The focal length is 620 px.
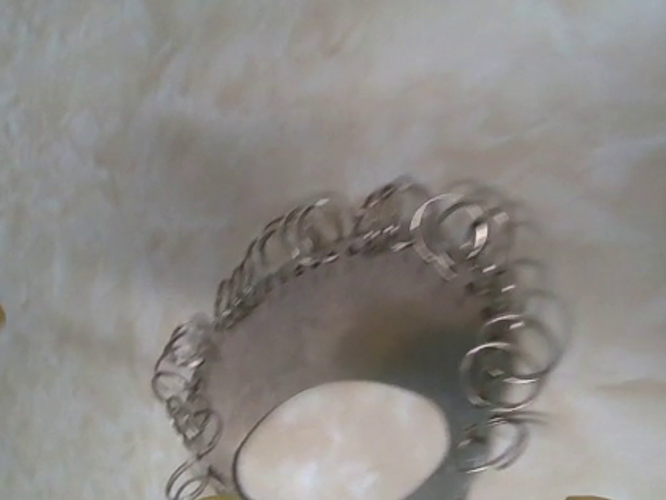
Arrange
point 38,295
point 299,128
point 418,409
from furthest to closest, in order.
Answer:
1. point 38,295
2. point 299,128
3. point 418,409

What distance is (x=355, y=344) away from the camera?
8.85 inches

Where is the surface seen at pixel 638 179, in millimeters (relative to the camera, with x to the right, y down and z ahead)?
(82, -19, 161)

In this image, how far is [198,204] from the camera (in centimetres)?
31.3

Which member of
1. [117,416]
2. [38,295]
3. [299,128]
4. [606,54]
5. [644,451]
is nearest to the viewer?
[644,451]

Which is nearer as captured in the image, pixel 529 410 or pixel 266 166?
pixel 529 410

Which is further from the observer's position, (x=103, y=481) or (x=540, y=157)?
(x=103, y=481)

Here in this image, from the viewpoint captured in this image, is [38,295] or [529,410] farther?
[38,295]

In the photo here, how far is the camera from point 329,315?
236mm

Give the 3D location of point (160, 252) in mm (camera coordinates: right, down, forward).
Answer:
(-88, 2, 334)

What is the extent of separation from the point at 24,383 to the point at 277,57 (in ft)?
0.988

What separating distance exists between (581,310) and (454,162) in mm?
67

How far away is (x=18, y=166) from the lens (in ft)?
1.646

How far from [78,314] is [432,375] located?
0.271 metres

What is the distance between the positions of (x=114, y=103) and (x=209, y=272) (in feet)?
0.510

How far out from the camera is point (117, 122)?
1.274 feet

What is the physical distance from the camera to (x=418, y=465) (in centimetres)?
19.9

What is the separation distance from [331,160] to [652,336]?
0.458 ft

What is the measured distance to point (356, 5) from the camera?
25.1 centimetres

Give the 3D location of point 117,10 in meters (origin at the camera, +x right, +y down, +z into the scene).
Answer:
(-0.132, -0.148, 0.409)

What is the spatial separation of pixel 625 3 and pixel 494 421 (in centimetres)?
12.6

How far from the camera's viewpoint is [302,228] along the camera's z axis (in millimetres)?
255

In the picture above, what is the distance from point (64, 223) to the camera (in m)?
0.427
